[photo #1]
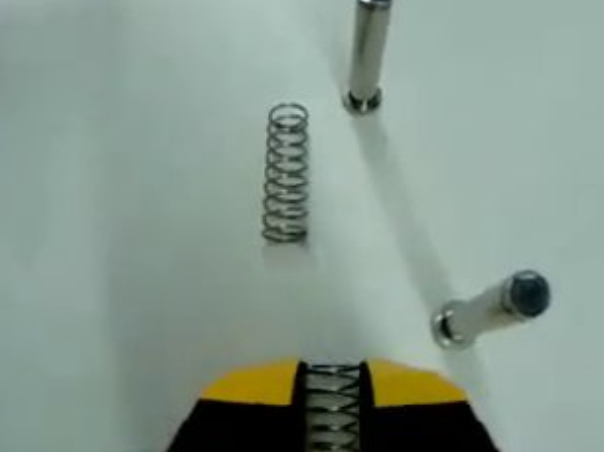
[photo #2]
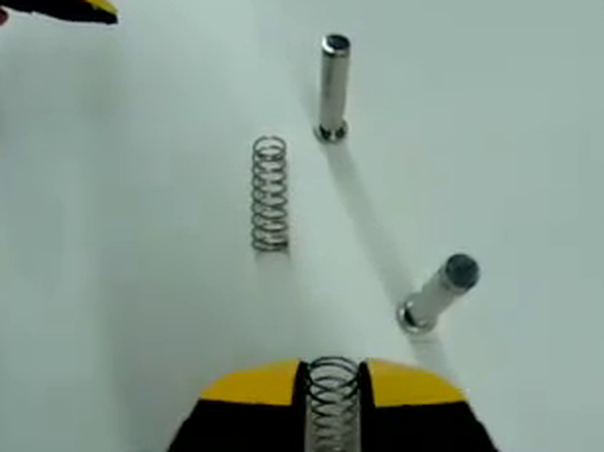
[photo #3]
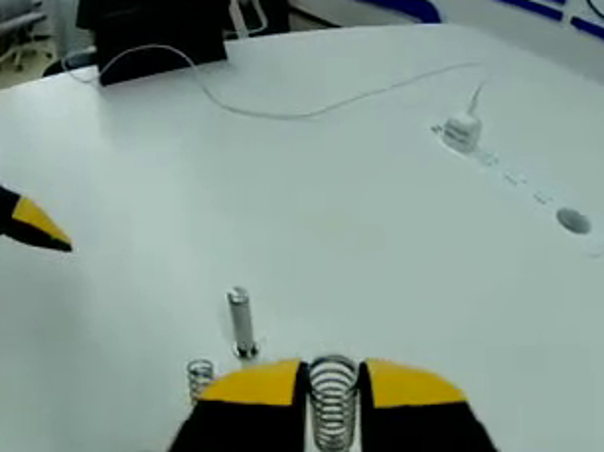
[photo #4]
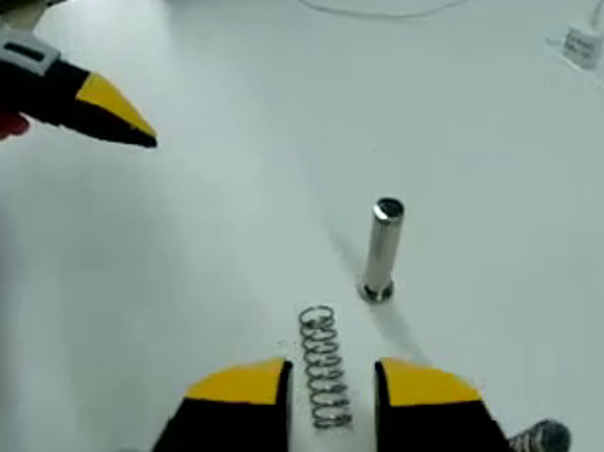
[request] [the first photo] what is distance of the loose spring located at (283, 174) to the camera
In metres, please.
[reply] 0.159 meters
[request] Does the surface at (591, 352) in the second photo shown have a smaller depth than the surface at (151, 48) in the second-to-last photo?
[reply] Yes
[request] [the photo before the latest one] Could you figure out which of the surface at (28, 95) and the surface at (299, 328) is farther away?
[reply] The surface at (28, 95)
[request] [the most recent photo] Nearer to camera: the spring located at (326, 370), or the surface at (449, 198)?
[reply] The spring located at (326, 370)
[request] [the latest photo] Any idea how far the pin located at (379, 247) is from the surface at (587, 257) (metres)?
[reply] 0.133 meters
